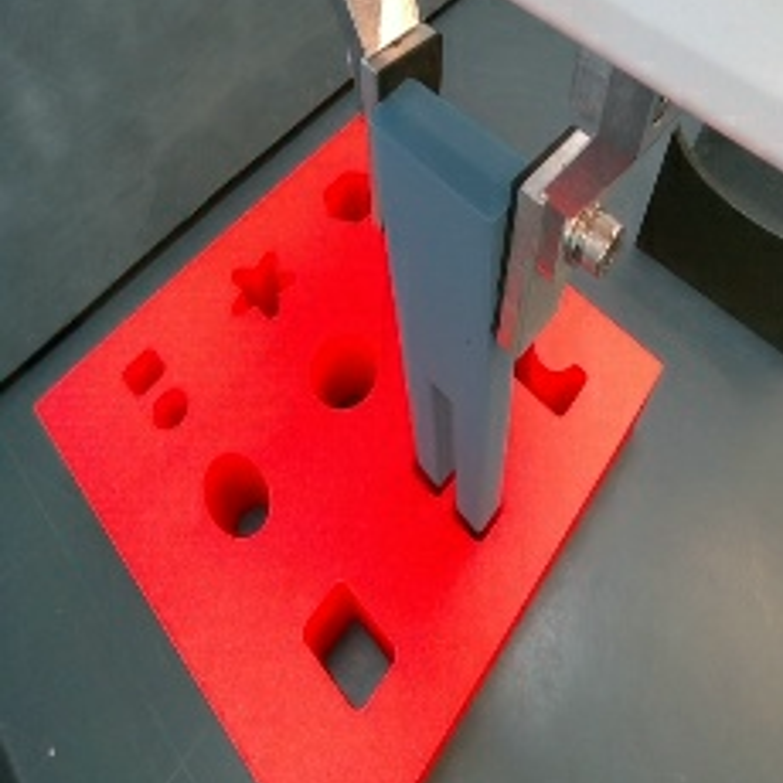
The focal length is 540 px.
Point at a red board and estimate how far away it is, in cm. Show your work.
Pixel: (263, 376)
Endpoints: (136, 315), (516, 619)
Apparent size = sqrt((516 - 136)**2 + (619 - 315)**2) = 487 px
Real size ~ 23.0 cm
Distance from the camera = focal length * real size / apparent size = 540 * 23.0 / 487 = 25.5 cm
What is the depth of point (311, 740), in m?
0.203
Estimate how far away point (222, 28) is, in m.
0.385
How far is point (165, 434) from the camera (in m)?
0.260
